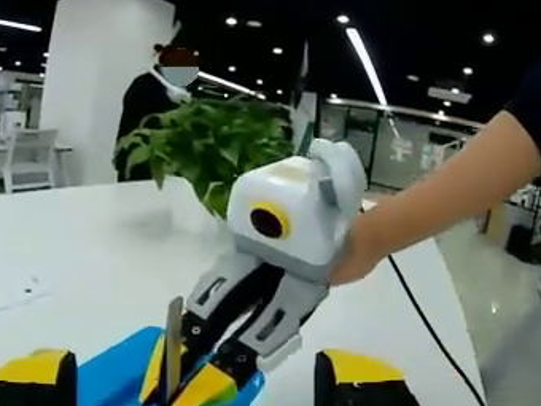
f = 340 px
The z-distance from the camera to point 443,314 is 20 inches.
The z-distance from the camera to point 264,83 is 209 inches.
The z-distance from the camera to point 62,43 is 110 inches.
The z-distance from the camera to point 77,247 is 21 inches.
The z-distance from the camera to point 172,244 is 26 inches.
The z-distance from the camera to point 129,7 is 110 inches.
